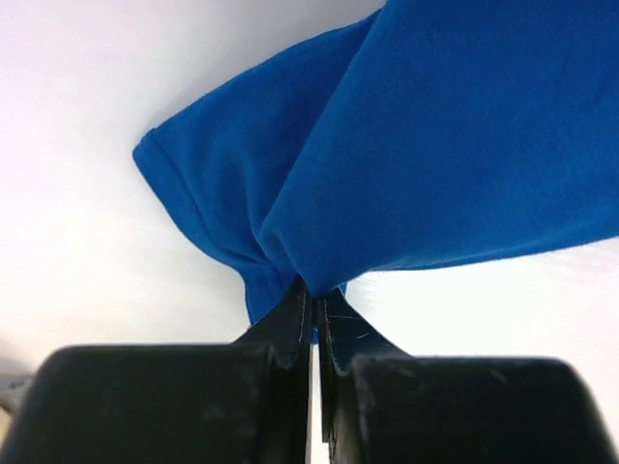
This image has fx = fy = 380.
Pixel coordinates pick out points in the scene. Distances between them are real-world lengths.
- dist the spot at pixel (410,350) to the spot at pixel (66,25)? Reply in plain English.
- Around 7.3 inches.
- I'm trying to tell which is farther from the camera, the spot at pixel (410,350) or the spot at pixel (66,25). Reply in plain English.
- It's the spot at pixel (410,350).
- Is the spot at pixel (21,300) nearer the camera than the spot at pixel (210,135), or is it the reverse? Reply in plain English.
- The spot at pixel (210,135) is closest.
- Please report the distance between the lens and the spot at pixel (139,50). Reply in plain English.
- The spot at pixel (139,50) sits about 5.2 inches away.
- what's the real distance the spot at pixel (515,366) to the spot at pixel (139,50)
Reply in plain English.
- 5.8 inches or so.
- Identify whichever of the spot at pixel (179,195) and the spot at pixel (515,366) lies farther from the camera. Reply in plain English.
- I'd go with the spot at pixel (179,195).
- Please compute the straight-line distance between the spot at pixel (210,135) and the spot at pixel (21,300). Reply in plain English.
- It's about 5.9 inches.
